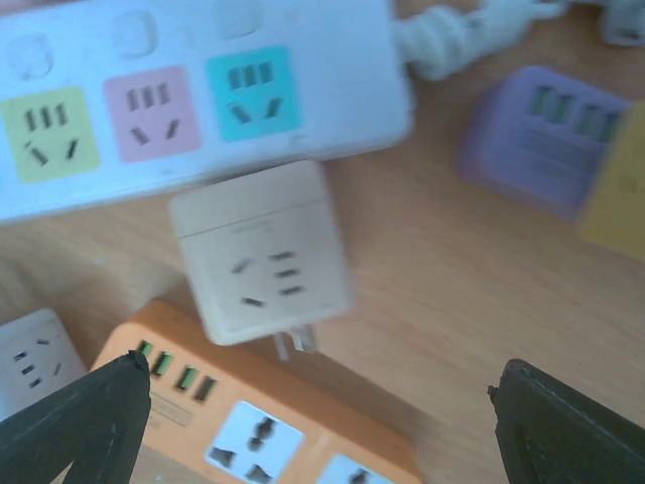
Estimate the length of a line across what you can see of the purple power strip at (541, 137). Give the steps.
Physical span ≈ 5.5 cm
Endpoints: (477, 111), (600, 162)
Apparent span = √((600 − 477)² + (162 − 111)²) = 133 px
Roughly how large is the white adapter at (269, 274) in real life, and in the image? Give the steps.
Physical span ≈ 5.6 cm
Endpoints: (243, 176), (284, 330)
Apparent span = √((284 − 243)² + (330 − 176)²) = 159 px
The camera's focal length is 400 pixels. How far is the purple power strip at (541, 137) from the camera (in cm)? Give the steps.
Distance from the camera = focal length × physical span ÷ apparent span = 400 × 5.5 ÷ 133 = 16.5 cm
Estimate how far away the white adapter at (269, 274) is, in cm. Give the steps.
Distance from the camera = focal length × physical span ÷ apparent span = 400 × 5.6 ÷ 159 = 14.1 cm
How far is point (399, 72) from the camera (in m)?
0.160
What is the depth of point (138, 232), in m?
0.192
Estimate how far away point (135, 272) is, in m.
0.194
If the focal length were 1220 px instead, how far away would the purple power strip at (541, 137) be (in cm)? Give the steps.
Distance from the camera = focal length × physical span ÷ apparent span = 1220 × 5.5 ÷ 133 = 50.5 cm
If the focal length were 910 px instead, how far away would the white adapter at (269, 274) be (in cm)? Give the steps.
Distance from the camera = focal length × physical span ÷ apparent span = 910 × 5.6 ÷ 159 = 32.1 cm
